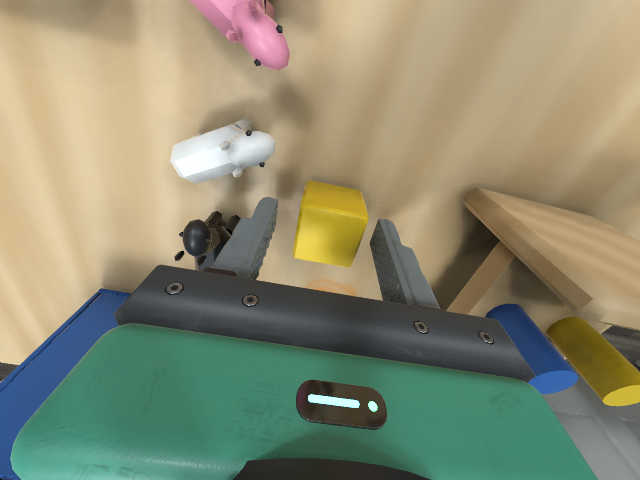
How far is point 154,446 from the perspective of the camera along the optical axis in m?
0.04

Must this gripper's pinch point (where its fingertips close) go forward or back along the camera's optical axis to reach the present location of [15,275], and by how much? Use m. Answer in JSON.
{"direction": "forward", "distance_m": 0.067}

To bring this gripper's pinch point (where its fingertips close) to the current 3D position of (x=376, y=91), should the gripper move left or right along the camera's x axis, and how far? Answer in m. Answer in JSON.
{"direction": "right", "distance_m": 0.028}

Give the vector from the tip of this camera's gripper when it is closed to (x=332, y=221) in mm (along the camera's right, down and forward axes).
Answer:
(3, 1, -20)

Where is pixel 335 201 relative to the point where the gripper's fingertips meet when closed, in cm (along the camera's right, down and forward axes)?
(0.5, -1.1, -1.4)

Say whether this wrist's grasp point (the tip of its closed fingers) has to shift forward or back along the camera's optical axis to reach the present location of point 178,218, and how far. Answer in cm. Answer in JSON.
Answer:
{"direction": "forward", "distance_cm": 2.9}

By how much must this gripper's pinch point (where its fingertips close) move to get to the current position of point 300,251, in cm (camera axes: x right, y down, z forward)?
(-1.6, 1.9, -0.7)

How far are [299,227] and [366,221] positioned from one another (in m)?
0.04

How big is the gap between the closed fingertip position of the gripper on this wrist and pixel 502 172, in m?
0.12

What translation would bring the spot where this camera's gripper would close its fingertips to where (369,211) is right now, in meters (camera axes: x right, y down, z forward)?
(0.032, -0.009, 0.021)

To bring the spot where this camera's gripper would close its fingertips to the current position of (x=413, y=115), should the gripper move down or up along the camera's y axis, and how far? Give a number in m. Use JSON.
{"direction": "up", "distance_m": 0.062}

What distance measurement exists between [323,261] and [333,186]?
0.167 feet

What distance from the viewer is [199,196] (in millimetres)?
182

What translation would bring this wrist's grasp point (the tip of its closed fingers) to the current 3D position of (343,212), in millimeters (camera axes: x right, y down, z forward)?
(9, -4, -22)

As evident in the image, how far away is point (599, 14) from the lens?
0.403ft

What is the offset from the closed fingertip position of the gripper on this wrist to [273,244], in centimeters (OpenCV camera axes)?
(-4.1, 1.5, 3.9)

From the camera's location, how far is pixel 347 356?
63 mm

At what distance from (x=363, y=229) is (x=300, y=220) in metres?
0.04

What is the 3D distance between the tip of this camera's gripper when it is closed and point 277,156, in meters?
0.05

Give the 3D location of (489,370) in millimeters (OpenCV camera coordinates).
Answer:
(45, 35, 68)
